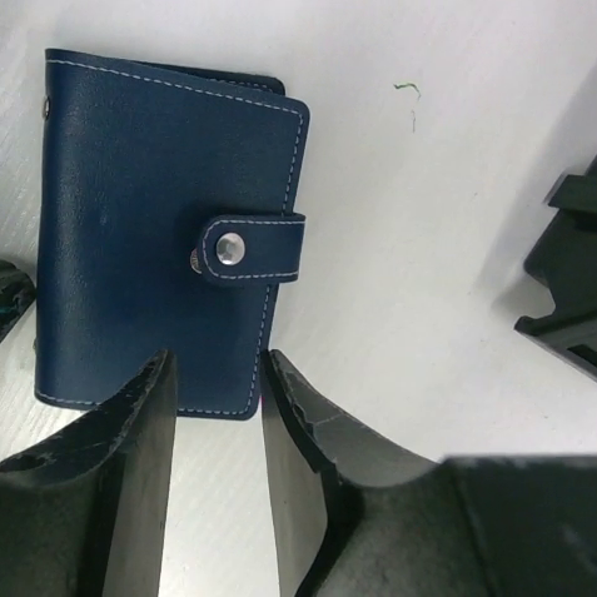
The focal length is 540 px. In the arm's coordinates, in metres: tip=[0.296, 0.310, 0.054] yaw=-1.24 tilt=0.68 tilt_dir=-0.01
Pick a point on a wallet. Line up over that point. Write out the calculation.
Wallet: pixel (172, 245)
Spot straight below the gripper: (197, 332)
Offset right in the image ≈ -0.007 m
Offset up in the image ≈ 0.028 m
Image right, in the arm's axes = (cos(yaw), sin(yaw)) = (cos(-1.24), sin(-1.24)) = (0.325, -0.946)
Image up, in the arm's axes = (-sin(yaw), cos(yaw)) = (0.946, 0.325)
Move = offset right · image right + offset up · image up = -0.007 · (0.325, -0.946) + 0.028 · (0.946, 0.325) = (0.024, 0.016) m
New position = tip + move = (0.296, 0.310) + (0.024, 0.016) = (0.320, 0.326) m
Distance to move = √(0.024² + 0.016²) = 0.029 m
Already lined up (within 0.02 m)? 0.029 ≥ 0.02, so no
